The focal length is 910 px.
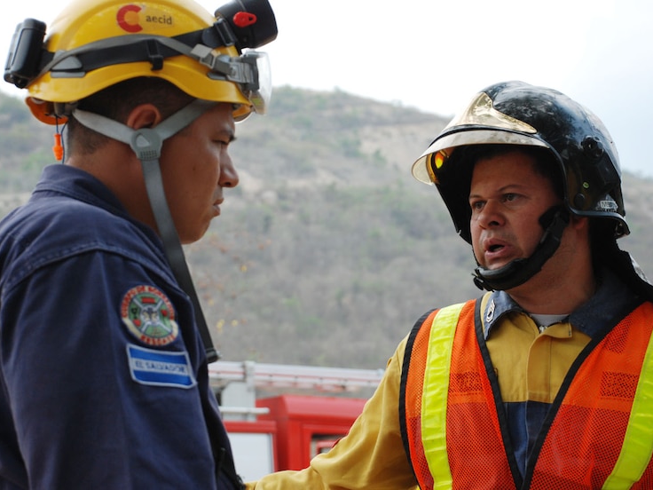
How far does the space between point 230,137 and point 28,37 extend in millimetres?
521

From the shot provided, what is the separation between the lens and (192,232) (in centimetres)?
217

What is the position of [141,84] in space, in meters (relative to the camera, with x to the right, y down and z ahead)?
(-0.42, -0.37, 2.08)

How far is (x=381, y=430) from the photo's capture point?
10.8 ft

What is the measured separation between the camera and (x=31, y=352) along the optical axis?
1.57 meters

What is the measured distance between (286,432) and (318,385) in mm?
779

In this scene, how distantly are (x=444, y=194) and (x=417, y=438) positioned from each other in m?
1.14

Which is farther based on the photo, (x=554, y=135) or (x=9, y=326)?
(x=554, y=135)

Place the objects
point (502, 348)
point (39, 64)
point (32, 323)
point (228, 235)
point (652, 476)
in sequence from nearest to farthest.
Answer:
point (32, 323) < point (39, 64) < point (652, 476) < point (502, 348) < point (228, 235)

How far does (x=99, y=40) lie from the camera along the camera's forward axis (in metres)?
2.07

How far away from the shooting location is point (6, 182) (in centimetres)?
3516

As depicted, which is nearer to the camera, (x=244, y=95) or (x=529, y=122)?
(x=244, y=95)

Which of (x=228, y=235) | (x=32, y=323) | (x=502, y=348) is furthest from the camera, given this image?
(x=228, y=235)

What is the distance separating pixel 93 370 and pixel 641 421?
1.91 meters

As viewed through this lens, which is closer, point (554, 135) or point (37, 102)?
point (37, 102)

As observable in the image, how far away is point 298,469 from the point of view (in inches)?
251

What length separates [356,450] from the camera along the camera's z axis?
11.0 feet

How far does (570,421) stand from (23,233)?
1.91 meters

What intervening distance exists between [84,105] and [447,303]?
1138 inches

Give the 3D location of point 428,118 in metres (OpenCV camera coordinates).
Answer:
(6.95, -8.65, 62.32)

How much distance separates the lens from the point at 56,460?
1542 mm

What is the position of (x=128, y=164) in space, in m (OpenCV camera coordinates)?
(-0.45, -0.18, 2.05)

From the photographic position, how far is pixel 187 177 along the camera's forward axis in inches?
83.6
